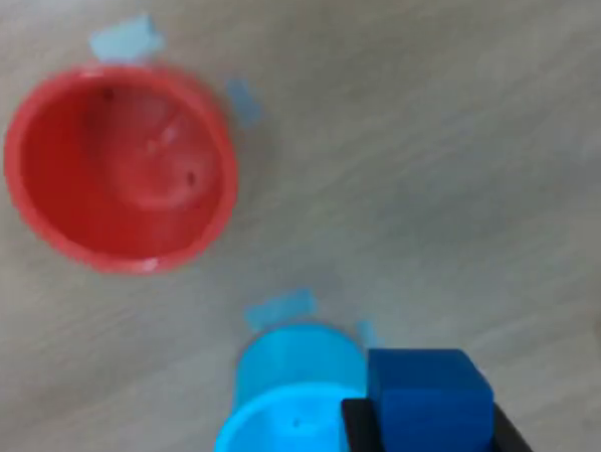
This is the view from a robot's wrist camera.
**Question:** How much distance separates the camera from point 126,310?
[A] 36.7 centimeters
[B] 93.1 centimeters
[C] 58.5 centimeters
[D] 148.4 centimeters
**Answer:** [A]

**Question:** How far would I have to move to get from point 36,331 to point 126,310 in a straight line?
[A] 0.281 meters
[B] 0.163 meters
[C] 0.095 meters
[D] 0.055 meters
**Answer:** [D]

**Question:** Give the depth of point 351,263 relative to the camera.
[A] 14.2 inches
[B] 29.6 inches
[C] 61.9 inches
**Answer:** [A]

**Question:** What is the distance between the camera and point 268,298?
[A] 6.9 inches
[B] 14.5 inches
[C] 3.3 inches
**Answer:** [B]

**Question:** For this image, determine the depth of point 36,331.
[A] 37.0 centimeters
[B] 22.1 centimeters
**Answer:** [A]

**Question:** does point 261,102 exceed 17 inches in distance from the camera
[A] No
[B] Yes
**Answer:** [A]

